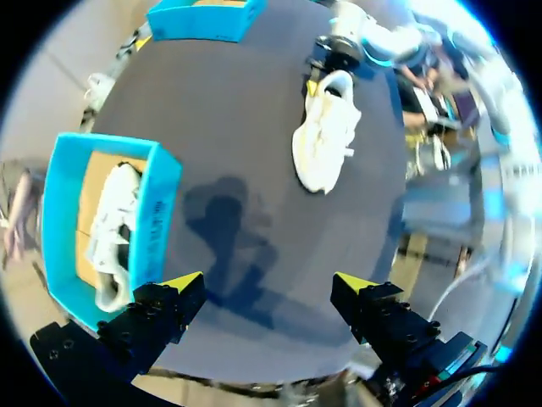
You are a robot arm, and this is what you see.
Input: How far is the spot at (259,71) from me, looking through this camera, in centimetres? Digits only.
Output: 36.9
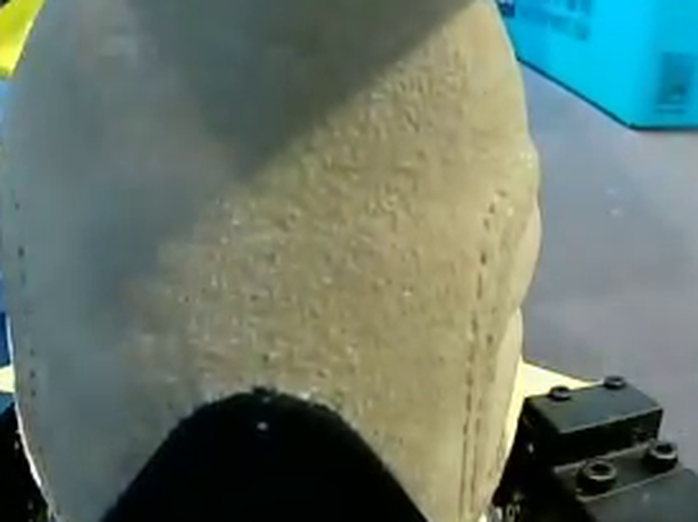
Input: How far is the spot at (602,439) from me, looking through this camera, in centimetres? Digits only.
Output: 7.5
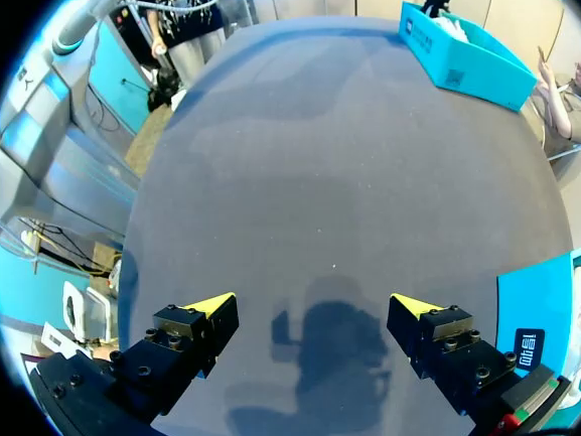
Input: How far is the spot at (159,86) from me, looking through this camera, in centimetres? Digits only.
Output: 171.5
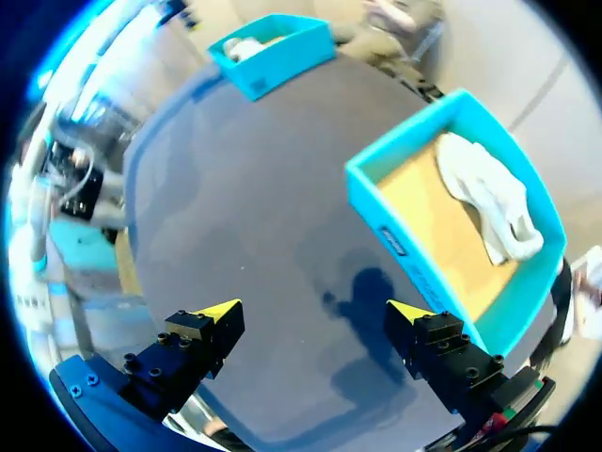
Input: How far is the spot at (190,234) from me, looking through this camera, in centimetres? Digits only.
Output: 42.3
